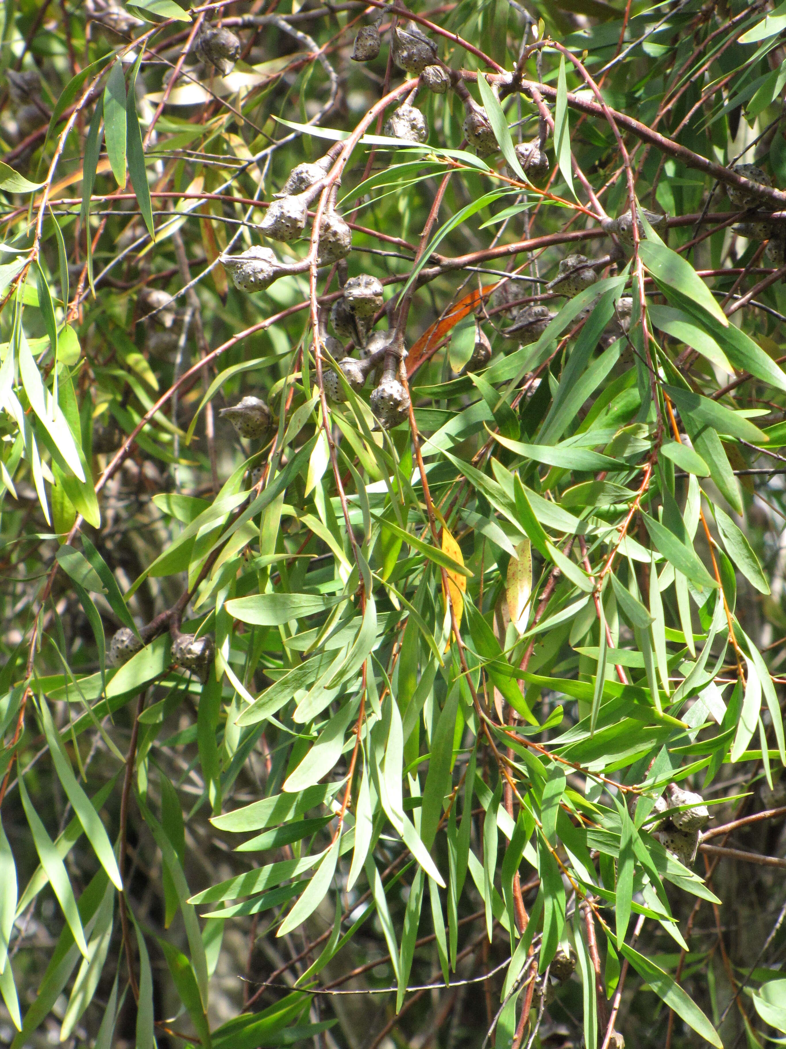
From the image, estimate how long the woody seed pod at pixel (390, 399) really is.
2.8 centimeters
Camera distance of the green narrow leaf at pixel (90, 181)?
51.8 centimeters
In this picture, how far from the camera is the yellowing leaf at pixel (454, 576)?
51.2 centimeters
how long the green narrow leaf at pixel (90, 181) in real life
7.7 centimeters
